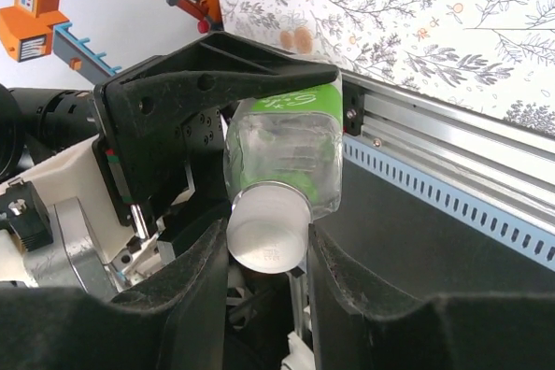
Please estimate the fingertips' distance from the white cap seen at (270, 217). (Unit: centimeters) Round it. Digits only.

2

